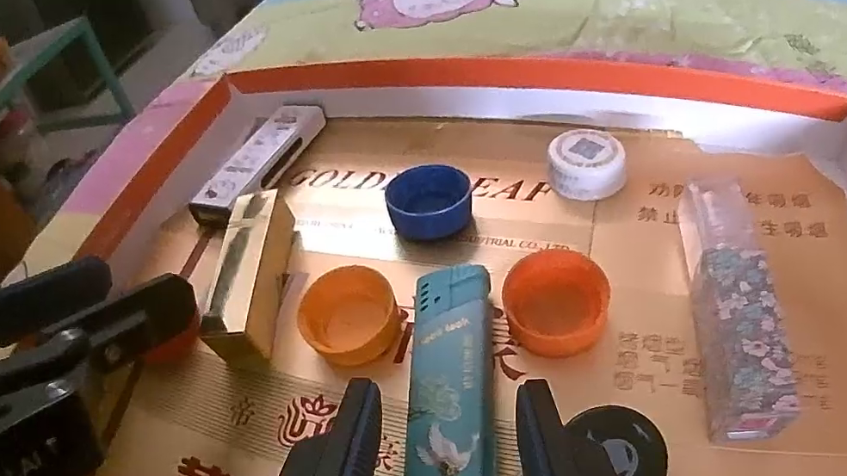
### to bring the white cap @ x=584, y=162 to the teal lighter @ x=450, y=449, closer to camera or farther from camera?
closer

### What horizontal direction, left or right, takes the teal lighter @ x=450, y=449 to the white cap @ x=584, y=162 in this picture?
right

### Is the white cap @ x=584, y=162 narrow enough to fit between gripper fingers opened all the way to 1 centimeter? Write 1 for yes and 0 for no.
0

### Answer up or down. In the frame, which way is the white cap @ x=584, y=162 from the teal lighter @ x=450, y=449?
up

